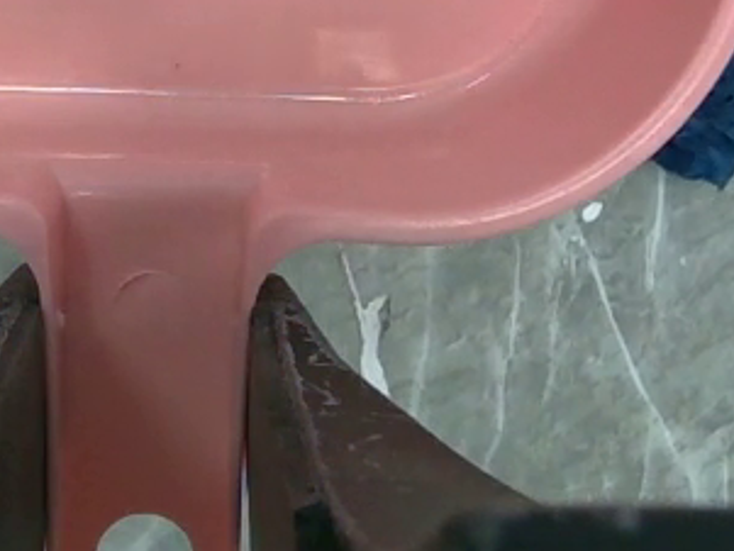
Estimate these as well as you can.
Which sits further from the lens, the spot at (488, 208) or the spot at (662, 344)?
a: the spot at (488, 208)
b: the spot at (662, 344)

b

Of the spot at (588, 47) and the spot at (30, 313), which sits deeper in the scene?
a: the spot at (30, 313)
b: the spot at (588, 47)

b

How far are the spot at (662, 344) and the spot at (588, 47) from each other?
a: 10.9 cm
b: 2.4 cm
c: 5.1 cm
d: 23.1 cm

d

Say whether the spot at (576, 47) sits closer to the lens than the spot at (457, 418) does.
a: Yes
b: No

a

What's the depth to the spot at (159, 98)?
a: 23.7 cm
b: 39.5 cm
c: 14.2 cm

c

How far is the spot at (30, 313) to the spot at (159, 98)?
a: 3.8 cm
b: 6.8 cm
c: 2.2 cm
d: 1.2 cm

a

